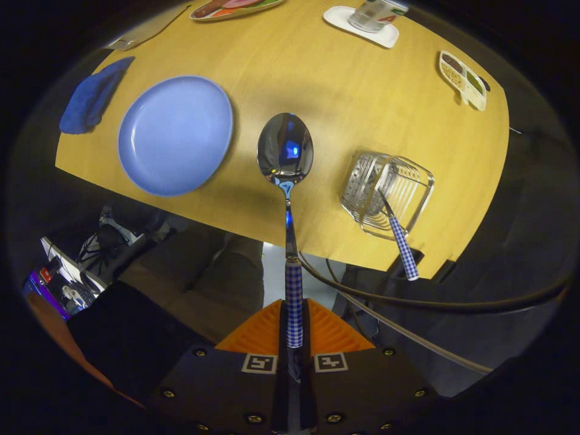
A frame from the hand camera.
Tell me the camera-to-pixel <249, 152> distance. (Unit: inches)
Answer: about 10.6 inches
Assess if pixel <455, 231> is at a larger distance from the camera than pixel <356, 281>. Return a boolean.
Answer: false
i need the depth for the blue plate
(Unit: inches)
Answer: about 9.5 inches
